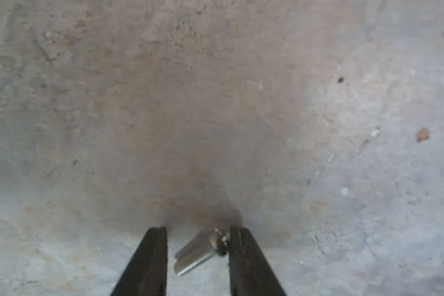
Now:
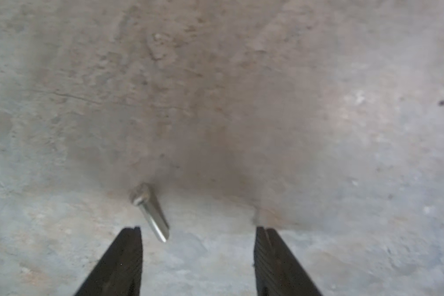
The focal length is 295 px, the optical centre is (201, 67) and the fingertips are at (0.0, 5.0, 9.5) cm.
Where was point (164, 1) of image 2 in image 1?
out of view
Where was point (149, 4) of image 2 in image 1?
[34, 1]
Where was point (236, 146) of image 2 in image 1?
[148, 144]
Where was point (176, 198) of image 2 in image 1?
[97, 206]
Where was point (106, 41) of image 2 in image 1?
out of view
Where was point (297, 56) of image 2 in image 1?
[192, 44]
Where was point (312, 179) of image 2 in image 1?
[229, 172]
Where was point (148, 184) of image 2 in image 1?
[66, 194]
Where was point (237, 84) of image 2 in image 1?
[138, 78]
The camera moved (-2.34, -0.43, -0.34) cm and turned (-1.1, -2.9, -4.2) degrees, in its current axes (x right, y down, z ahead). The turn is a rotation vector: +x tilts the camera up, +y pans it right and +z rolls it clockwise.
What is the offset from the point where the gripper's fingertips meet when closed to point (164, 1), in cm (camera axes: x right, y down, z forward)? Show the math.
Same point in image 1: out of view, so can't triangulate
Estimated depth ~ 7.9 cm
Right of the camera = (x - centre x) * depth / focal length = (164 - 201) * 7.9 / 295 = -1.0 cm
Down from the camera = (y - centre y) * depth / focal length = (1 - 67) * 7.9 / 295 = -1.8 cm
From the fingertips = (right, down, depth) - fingertips = (-1.0, -1.8, 7.9) - (0.0, 5.0, 9.5) = (-1.0, -6.8, -1.6) cm
Would closing now pinch that exact spot? no
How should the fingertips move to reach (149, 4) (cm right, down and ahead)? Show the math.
Same point in image 1: (34, 1)
Lens distortion: small
Corrected for the turn = (34, 1) rotated by (1.1, 2.9, 4.2) degrees = (58, -14)
Disparity in x = 58 - 149 = -91 px
Pixels from centre = 58 - 201 = -143 px
Depth = (focal length * move right - pixels from centre * move ahead) / disparity = (295 * (-2.34) - (-143) * (-0.34)) / (-91) = (-690.3 - 48.62) / (-91) = -738.92 / (-91) = 8.1 cm
Right of the camera = (x - centre x) * depth / focal length = (149 - 201) * 8.1 / 295 = -1.4 cm
Down from the camera = (y - centre y) * depth / focal length = (4 - 67) * 8.1 / 295 = -1.7 cm
From the fingertips = (right, down, depth) - fingertips = (-1.4, -1.7, 8.1) - (0.0, 5.0, 9.5) = (-1.4, -6.7, -1.4) cm
Would closing now pinch that exact spot? no
